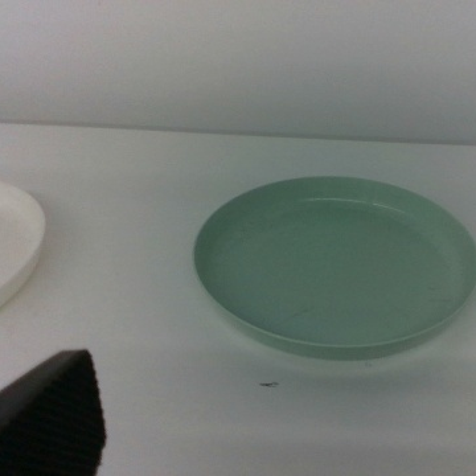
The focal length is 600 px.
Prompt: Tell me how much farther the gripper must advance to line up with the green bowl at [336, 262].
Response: It's 0.285 m.

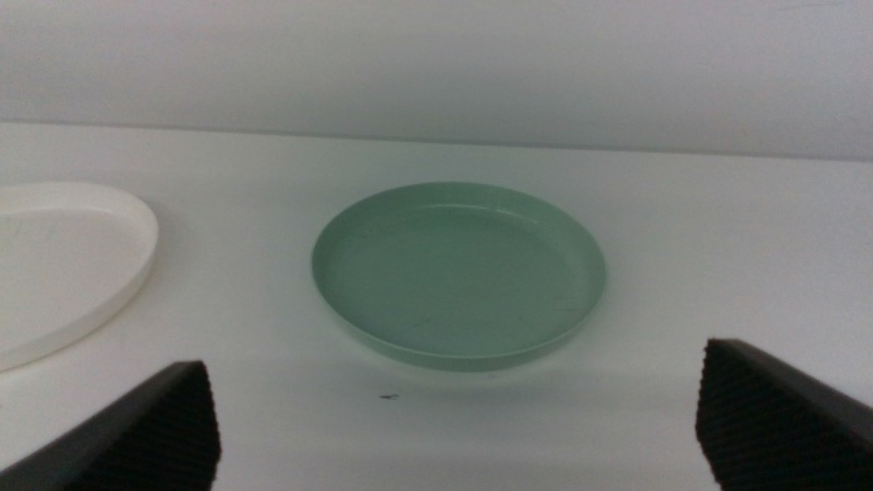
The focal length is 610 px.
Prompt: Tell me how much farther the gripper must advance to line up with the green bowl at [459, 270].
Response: It's 0.286 m.

